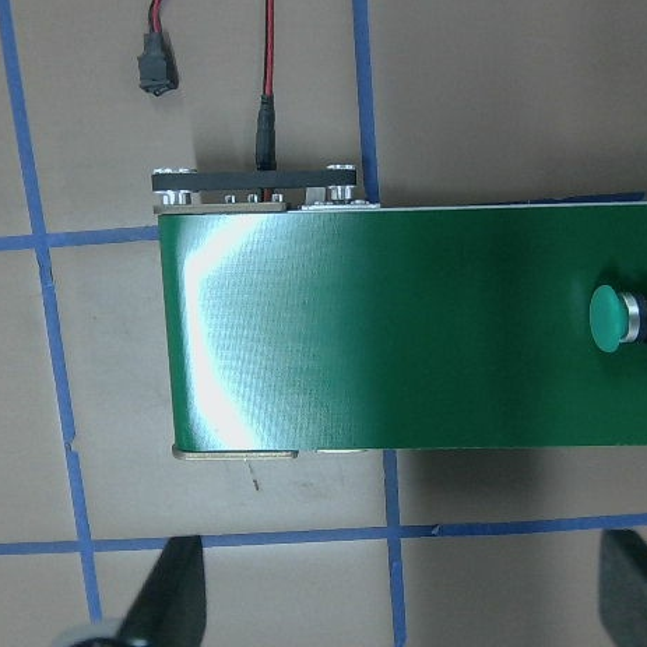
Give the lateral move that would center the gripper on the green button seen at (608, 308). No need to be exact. Right: 135 millimeters
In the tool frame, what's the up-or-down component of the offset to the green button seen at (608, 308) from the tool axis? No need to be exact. Up: 37 millimeters
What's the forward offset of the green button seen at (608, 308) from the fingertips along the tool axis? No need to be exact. ~215 millimeters
